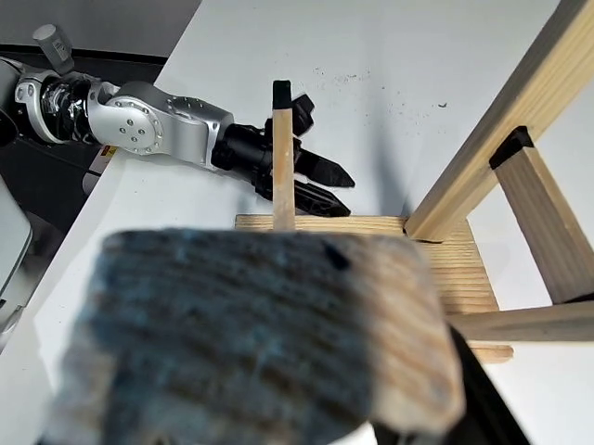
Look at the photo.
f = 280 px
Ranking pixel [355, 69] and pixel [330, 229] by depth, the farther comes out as pixel [355, 69].
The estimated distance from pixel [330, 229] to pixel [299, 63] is 289 millimetres.
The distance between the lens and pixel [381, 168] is 334 millimetres.
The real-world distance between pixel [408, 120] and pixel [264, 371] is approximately 392 millimetres.
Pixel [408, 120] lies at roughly 369 millimetres from the camera.
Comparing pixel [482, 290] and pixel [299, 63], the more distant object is pixel [299, 63].
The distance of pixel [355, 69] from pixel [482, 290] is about 346 millimetres.
